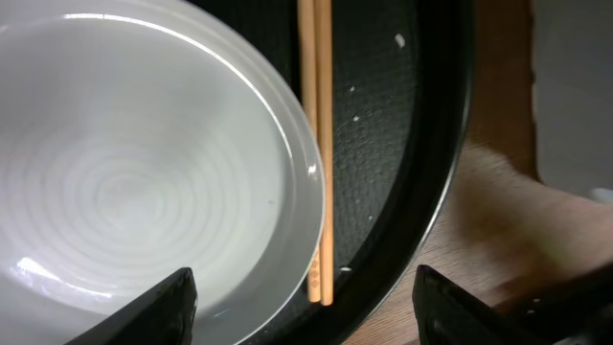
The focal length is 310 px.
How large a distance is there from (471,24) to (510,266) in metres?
0.177

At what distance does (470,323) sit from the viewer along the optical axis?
0.211ft

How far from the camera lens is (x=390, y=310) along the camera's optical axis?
0.219m

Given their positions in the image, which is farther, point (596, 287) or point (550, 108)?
point (596, 287)

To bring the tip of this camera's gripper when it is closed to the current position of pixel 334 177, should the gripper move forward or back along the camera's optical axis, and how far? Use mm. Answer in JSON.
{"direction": "forward", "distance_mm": 80}

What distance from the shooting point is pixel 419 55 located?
0.533 ft

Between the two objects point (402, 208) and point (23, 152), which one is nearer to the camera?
point (23, 152)

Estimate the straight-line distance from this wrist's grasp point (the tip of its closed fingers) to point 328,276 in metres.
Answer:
0.098

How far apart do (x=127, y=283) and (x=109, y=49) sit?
0.394ft

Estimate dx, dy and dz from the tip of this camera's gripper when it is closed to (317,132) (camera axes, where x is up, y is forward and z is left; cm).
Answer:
(5.5, 6.8, -0.6)

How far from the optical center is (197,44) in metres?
0.141

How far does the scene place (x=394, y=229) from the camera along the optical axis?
190 millimetres

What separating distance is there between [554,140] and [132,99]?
0.778ft

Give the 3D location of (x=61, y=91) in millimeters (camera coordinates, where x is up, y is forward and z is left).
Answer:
(36, 135, 108)

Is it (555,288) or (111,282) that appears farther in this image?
(555,288)

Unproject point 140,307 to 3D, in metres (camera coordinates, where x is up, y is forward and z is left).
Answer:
(-0.029, 0.068, 0.037)

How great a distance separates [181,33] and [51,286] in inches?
5.76

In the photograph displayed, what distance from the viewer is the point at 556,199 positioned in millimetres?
217

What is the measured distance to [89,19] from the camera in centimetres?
13.0

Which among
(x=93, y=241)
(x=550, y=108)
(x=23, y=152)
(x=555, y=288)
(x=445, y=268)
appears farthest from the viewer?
(x=555, y=288)

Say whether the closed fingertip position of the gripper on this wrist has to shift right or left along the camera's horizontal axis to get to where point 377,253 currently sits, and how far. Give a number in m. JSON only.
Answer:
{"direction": "right", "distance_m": 0.045}

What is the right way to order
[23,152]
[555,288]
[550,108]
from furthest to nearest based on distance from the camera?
1. [555,288]
2. [550,108]
3. [23,152]

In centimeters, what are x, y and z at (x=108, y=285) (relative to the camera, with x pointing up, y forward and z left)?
(-6.0, 16.8, 10.8)

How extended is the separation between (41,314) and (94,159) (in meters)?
0.094

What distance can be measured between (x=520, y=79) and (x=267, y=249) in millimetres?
180

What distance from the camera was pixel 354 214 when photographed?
18.5 centimetres

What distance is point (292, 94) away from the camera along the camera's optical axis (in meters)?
0.154
